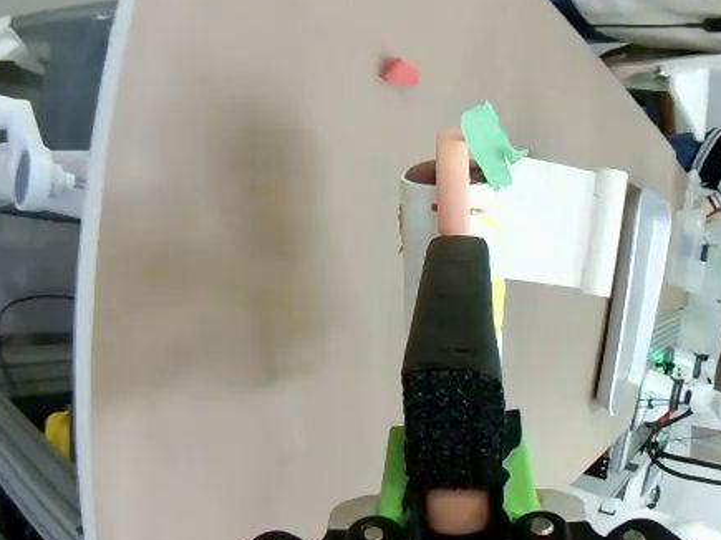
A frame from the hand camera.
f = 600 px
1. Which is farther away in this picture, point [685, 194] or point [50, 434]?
Point [685, 194], by depth.
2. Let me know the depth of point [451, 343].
0.124 metres.
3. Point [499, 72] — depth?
That's 0.456 metres.
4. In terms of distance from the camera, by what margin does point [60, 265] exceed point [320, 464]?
Something like 0.636 metres.
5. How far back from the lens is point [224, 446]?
About 0.293 metres from the camera.
